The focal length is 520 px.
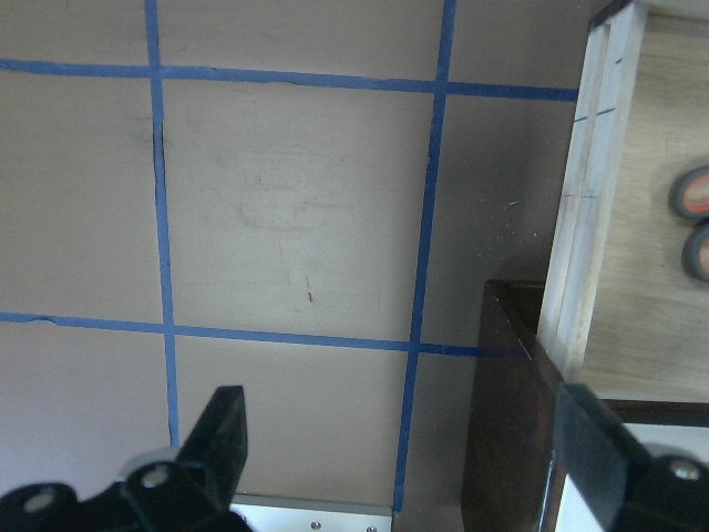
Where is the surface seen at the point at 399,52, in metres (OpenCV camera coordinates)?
(0.029, -0.173, 0.421)

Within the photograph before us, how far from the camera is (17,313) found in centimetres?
50.7

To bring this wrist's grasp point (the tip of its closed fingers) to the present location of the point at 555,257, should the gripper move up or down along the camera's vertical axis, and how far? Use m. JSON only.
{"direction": "up", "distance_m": 0.043}

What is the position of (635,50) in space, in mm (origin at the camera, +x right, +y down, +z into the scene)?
(146, -115, 277)

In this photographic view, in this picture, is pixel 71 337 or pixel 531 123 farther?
pixel 71 337

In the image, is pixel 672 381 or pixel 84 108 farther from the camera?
pixel 84 108

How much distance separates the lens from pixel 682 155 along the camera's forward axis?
0.331 m

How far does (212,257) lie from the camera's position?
48.1 cm

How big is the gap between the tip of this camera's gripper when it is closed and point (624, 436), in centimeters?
6.5

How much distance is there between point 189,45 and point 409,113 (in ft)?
0.622

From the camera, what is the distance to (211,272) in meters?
0.485

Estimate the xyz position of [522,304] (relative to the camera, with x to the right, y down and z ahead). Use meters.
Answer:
(0.129, 0.032, 0.420)

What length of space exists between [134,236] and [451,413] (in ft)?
1.145

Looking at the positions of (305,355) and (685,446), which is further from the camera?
(305,355)

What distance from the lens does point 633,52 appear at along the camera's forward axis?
0.277 m

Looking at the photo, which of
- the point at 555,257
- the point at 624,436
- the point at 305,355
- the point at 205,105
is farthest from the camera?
the point at 305,355

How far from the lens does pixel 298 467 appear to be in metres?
0.545

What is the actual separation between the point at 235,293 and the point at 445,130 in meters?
0.243

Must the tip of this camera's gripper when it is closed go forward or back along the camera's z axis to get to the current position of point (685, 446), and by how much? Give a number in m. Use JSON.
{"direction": "forward", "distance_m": 0.128}

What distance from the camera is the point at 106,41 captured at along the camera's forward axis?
0.429 metres

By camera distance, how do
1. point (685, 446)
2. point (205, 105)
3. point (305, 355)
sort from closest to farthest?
1. point (685, 446)
2. point (205, 105)
3. point (305, 355)

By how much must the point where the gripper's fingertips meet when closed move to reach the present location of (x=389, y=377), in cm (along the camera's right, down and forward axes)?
(1.4, 7.2, 35.0)

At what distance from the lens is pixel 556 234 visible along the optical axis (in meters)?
0.350

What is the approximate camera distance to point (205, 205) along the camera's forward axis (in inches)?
18.37

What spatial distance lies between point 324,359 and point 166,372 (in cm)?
16.0

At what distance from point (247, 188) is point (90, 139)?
0.471ft

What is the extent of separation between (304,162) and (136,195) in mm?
156
